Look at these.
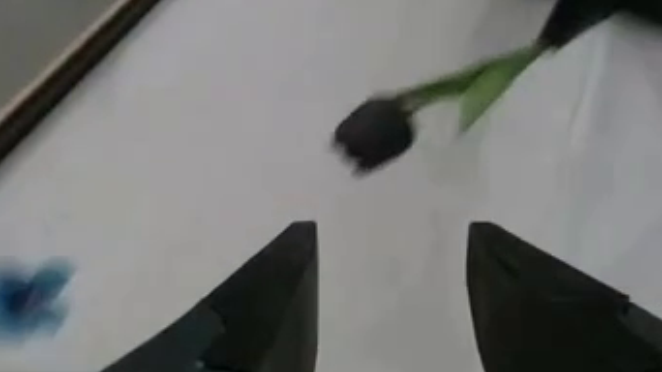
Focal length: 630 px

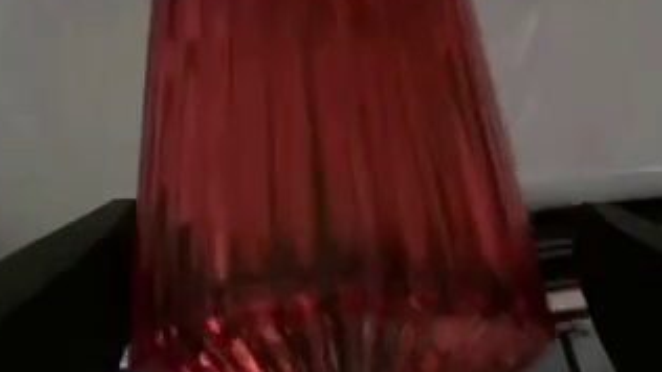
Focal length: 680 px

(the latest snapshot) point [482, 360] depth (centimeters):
8.2
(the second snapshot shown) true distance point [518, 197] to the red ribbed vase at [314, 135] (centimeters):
3.1
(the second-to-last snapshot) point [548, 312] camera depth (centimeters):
7.4
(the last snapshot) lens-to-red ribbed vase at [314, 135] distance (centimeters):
8.6
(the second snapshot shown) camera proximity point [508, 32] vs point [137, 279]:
point [137, 279]
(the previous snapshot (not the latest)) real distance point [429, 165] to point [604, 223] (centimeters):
17.3
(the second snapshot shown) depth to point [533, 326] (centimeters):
8.5
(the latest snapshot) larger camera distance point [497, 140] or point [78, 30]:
point [78, 30]
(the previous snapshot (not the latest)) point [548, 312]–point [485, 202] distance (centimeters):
52.3
